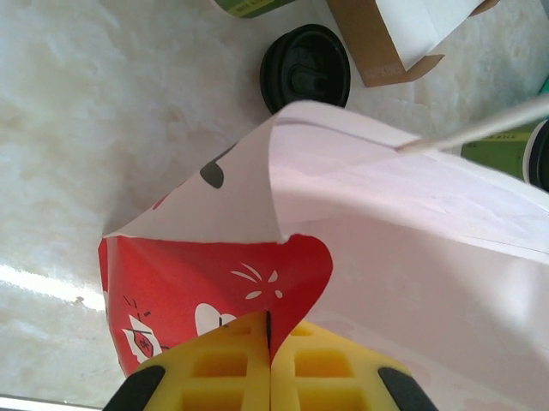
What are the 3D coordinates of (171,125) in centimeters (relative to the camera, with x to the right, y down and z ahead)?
(-8.2, -7.0, 28.4)

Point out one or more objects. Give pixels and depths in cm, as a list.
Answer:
- loose black lid (306, 68): 31.1 cm

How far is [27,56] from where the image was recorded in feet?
0.754

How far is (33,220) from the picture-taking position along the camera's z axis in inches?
9.86

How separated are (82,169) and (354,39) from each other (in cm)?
27.8

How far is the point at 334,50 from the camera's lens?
307 millimetres

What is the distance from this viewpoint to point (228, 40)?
0.291 m

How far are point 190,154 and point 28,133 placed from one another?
118 millimetres

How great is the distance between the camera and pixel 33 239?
0.252 metres

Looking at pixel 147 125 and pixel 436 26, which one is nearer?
pixel 147 125

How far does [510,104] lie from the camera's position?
508 millimetres

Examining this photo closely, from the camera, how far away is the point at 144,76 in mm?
266

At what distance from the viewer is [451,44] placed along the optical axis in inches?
16.60

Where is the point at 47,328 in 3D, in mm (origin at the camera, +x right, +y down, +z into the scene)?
(-178, 97, 269)

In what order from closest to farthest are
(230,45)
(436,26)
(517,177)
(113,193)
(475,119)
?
(113,193)
(230,45)
(436,26)
(517,177)
(475,119)

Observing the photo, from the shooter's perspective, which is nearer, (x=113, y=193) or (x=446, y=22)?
(x=113, y=193)

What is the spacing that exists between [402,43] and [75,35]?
293 millimetres

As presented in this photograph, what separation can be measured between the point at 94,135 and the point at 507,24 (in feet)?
1.798
